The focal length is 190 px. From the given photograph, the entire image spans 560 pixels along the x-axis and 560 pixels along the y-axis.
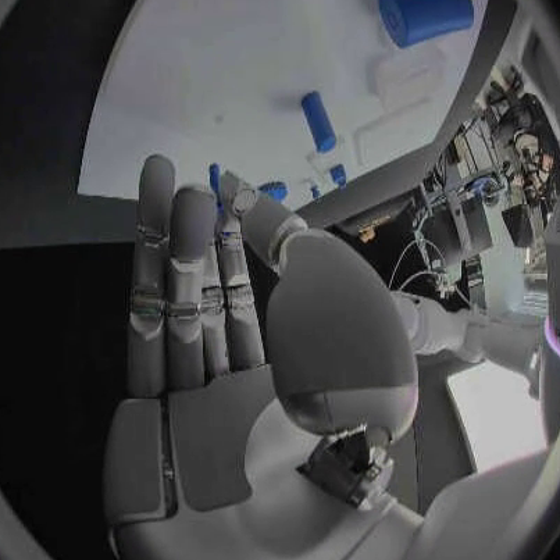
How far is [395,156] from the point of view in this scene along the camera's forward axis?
28.6 centimetres

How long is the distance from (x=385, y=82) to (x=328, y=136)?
97mm

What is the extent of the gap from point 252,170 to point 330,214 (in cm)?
44.7

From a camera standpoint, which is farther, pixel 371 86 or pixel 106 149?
pixel 371 86

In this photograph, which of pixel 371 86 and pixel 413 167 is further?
pixel 413 167

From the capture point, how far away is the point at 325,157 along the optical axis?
0.748 feet

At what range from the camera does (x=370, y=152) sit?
0.246 m

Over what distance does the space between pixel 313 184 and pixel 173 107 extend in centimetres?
25.3

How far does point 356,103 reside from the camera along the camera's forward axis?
0.145 metres

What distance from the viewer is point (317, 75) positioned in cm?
10.8

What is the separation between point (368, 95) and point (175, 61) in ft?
0.564

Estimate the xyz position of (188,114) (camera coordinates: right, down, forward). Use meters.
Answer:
(-0.065, -0.095, 0.102)

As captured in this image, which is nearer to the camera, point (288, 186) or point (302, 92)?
point (302, 92)

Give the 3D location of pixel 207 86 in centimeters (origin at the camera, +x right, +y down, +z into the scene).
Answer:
(-4.5, -10.0, 8.8)

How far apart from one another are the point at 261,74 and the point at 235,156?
84 mm

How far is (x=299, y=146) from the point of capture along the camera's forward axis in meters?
0.191

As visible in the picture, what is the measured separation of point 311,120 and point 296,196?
217 mm

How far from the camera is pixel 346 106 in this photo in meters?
0.147

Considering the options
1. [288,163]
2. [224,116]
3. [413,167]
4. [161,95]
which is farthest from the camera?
[413,167]

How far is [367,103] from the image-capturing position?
147 mm

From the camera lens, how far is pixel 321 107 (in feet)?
0.372

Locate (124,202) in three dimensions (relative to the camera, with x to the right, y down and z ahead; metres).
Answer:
(-0.180, -0.069, 0.160)

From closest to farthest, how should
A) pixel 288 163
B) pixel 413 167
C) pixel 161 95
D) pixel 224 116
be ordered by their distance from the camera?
pixel 161 95
pixel 224 116
pixel 288 163
pixel 413 167
